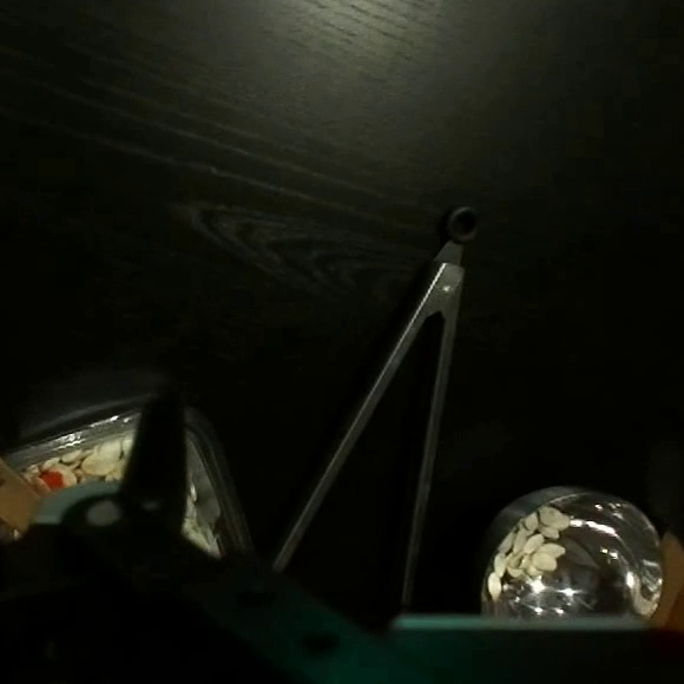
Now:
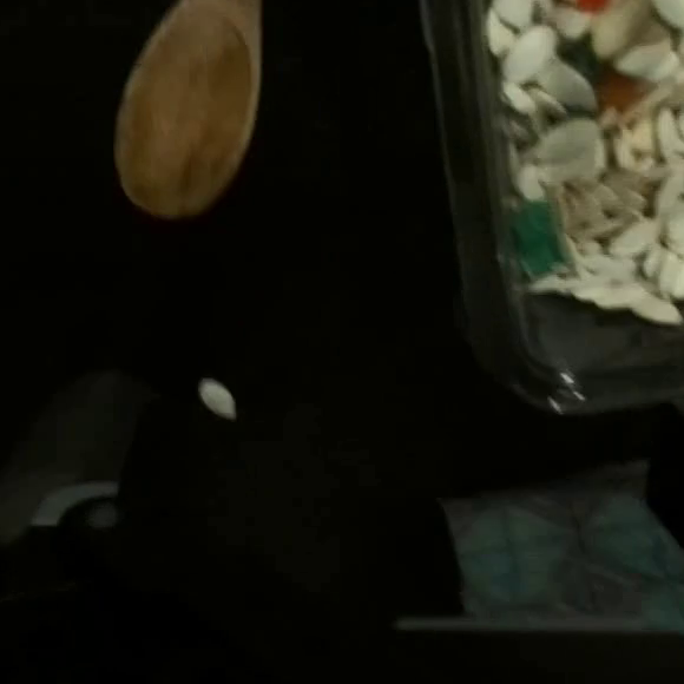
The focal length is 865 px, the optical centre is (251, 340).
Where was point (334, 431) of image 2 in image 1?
out of view
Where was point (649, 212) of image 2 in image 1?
hidden
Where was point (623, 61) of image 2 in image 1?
hidden
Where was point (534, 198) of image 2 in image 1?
hidden
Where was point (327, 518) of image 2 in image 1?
out of view
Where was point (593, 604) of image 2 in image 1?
out of view
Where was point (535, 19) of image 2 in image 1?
hidden
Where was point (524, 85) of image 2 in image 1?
hidden
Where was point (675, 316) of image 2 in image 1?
hidden
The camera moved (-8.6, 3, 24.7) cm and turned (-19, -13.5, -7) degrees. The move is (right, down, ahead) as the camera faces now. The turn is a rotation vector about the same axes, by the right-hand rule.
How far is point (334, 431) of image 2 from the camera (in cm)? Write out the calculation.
Same point in image 1: out of view, so can't triangulate
Depth ≈ 38.7 cm
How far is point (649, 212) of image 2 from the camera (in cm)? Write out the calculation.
Same point in image 1: hidden, so can't triangulate
Depth ≈ 29.3 cm
